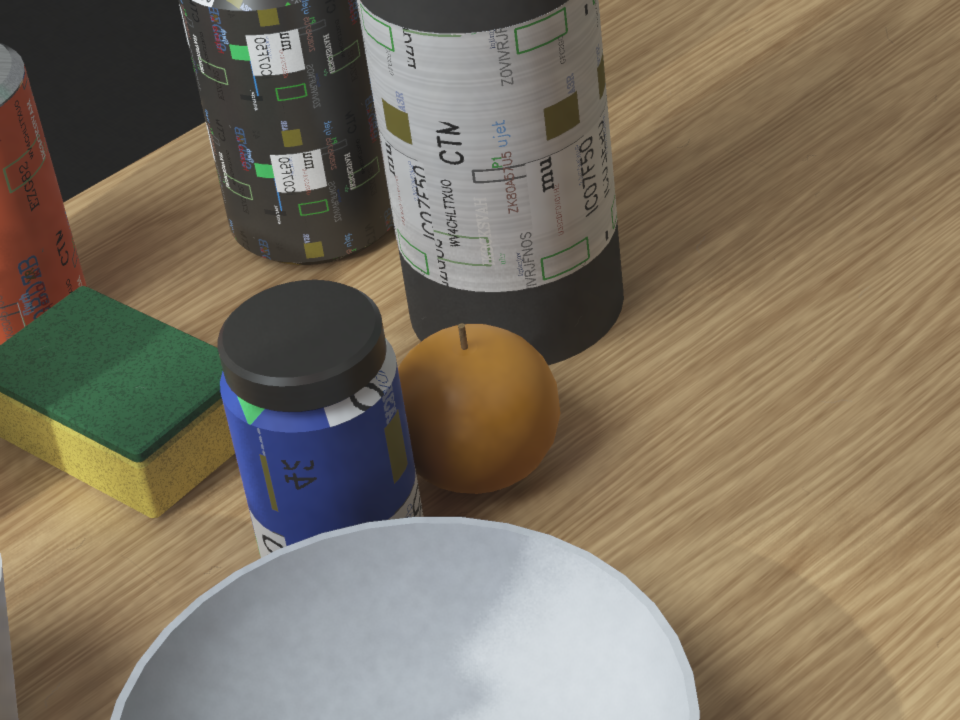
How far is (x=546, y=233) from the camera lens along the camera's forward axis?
2.744ft

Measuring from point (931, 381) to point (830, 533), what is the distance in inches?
3.56

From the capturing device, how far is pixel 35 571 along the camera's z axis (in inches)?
32.17

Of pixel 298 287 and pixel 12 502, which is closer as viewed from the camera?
pixel 298 287

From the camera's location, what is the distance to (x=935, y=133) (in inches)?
38.09

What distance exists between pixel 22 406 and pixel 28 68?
1.497 meters

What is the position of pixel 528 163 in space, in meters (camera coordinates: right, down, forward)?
(0.018, -0.072, 0.814)

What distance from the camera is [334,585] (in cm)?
74.9

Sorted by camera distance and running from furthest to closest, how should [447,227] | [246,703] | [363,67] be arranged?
[363,67]
[447,227]
[246,703]

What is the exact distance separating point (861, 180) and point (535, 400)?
0.749 feet

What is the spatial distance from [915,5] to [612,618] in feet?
1.459

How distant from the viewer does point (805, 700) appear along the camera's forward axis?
0.730 meters

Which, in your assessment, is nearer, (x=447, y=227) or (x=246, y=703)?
(x=246, y=703)

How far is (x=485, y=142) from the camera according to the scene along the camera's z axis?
2.644ft

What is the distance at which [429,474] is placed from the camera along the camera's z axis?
80.2 cm

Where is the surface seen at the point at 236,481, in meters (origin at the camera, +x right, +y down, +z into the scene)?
(-0.092, 0.046, 0.843)

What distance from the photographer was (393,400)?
751 mm

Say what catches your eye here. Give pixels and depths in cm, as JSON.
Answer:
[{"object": "jar", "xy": [315, 412], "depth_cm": 73.4}]
